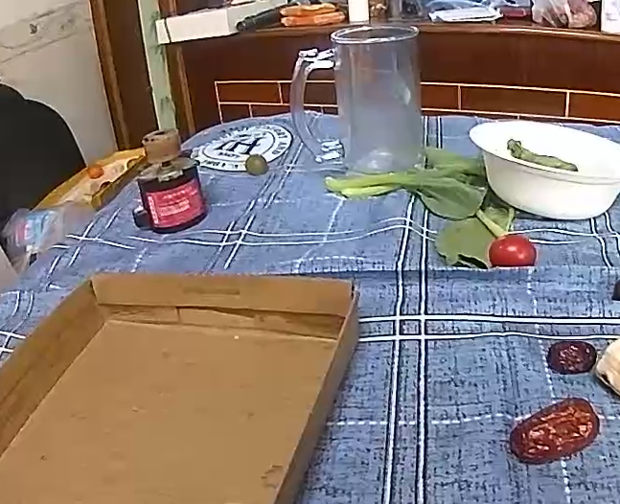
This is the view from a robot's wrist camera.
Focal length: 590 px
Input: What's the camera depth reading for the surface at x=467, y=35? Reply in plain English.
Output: Looks like 99.0 cm.
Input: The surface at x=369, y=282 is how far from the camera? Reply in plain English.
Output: Estimated at 39.9 cm.
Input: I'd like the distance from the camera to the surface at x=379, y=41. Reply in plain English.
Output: Depth: 49.8 cm.
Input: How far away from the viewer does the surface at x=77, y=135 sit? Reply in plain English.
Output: Roughly 157.9 cm.
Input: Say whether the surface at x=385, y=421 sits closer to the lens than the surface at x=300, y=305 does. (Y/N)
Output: Y
